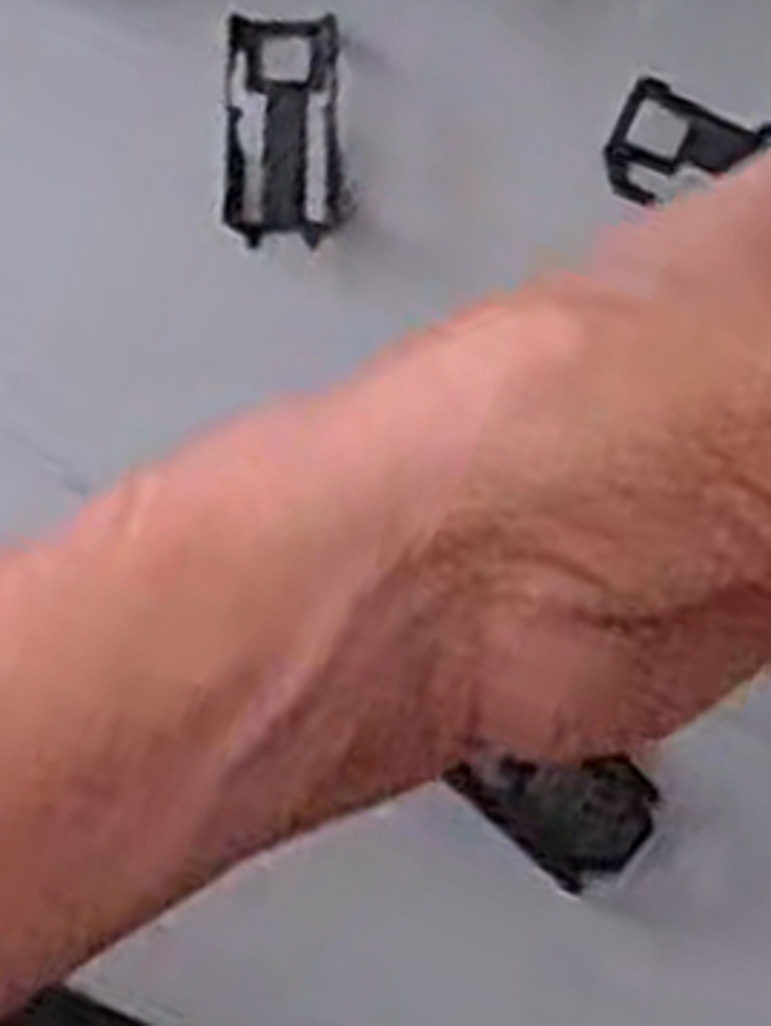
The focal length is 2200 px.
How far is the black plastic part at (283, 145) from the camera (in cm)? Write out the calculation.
Opposite edges: (259, 18), (259, 247)
Actual size ≈ 3.9 cm
Size in the image = 247 - 18 = 229 px
Depth = focal length * actual size / size in the image = 2200 * 3.9 / 229 = 37.5 cm
